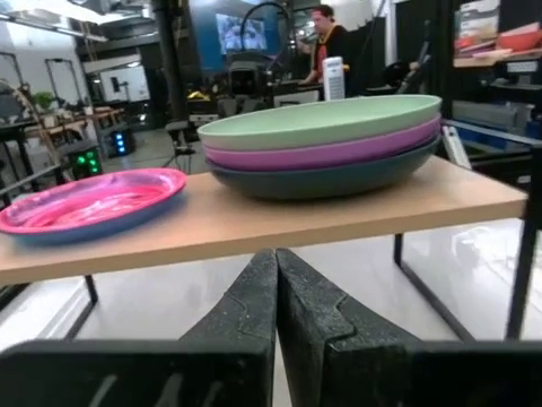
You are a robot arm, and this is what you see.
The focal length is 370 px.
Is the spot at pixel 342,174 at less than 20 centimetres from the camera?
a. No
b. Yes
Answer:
a. No
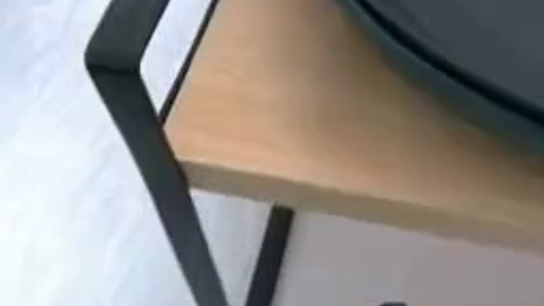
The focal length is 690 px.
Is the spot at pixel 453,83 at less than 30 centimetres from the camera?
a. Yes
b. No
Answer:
a. Yes
